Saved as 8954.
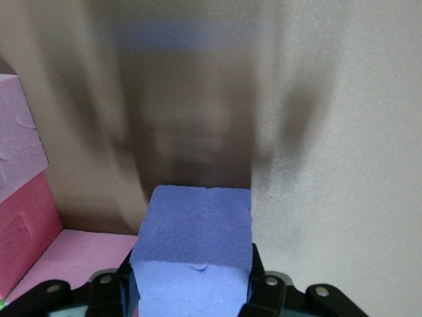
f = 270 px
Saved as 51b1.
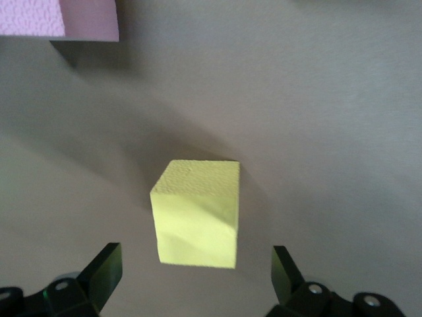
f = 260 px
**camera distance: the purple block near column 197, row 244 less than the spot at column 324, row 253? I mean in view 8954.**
Yes

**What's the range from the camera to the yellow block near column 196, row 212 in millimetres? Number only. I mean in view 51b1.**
174

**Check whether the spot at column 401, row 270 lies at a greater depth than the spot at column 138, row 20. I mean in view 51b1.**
Yes

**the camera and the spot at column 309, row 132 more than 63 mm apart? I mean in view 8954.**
Yes

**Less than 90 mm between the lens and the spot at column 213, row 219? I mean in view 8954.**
No

